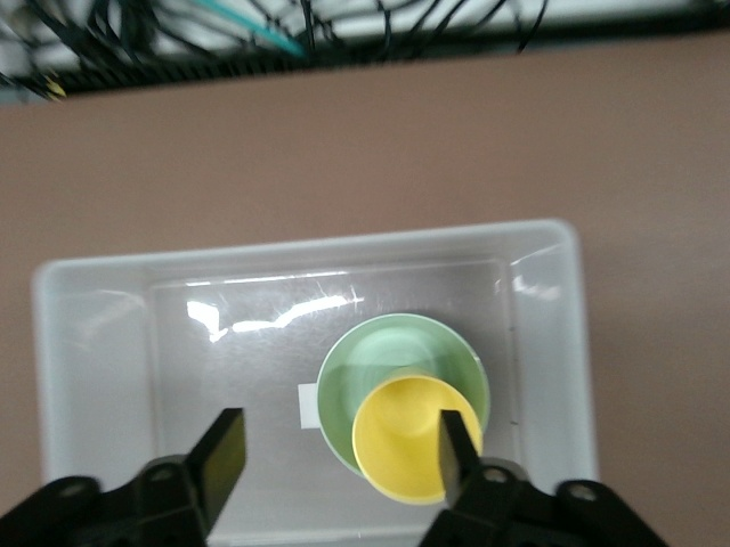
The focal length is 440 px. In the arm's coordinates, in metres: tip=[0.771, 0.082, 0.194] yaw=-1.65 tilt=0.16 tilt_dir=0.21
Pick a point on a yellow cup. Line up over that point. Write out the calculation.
Yellow cup: pixel (396, 418)
Where the gripper would land: (367, 372)
Error right in the image ≈ 0.021 m
Error up in the image ≈ -0.028 m
Image right, in the arm's axes = (cos(yaw), sin(yaw)) = (cos(-1.65), sin(-1.65)) = (-0.079, -0.997)
Image up, in the arm's axes = (-sin(yaw), cos(yaw)) = (0.997, -0.079)
Move = error right · image right + error up · image up = 0.021 · (-0.079, -0.997) + (-0.028) · (0.997, -0.079) = (-0.030, -0.019) m
Target = tip + move = (0.771, 0.082) + (-0.030, -0.019) = (0.741, 0.063) m
Length of the move = √((-0.030)² + (-0.019)²) = 0.036 m
Lined up before the move (within 0.02 m)? 0.036 ≥ 0.02, so no
